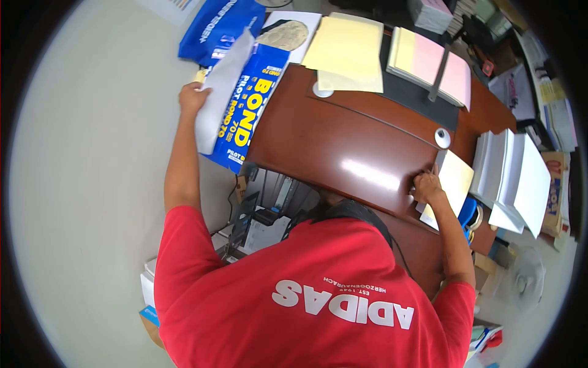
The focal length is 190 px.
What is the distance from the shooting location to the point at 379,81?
1.616 feet

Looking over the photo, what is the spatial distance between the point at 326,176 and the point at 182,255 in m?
0.505

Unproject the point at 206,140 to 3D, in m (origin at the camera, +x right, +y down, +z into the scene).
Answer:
(-0.296, -0.173, 0.546)

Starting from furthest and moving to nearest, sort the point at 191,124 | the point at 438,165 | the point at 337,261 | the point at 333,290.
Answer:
the point at 438,165 → the point at 191,124 → the point at 337,261 → the point at 333,290

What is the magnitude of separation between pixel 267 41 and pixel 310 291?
770 mm

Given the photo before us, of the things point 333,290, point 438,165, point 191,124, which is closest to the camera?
point 333,290

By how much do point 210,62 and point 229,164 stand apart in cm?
41.3

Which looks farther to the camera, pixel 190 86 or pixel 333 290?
pixel 190 86

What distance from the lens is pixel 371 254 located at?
312 mm

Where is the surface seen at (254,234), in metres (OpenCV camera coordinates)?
(-0.242, 0.232, 1.026)

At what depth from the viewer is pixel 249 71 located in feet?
1.827

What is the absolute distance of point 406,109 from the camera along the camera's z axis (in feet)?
1.657

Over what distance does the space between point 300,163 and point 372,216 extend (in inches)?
11.97

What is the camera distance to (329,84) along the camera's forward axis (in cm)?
53.6

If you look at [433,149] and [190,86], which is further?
[433,149]

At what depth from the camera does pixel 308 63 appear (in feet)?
1.750

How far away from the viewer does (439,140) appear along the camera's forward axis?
479 millimetres

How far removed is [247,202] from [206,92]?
0.634 meters

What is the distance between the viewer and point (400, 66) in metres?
0.428

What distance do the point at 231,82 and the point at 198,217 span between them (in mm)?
487

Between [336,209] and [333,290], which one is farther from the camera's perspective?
[336,209]

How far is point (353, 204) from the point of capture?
509 millimetres

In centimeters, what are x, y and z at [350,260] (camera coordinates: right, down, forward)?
(8.6, 10.8, 28.4)
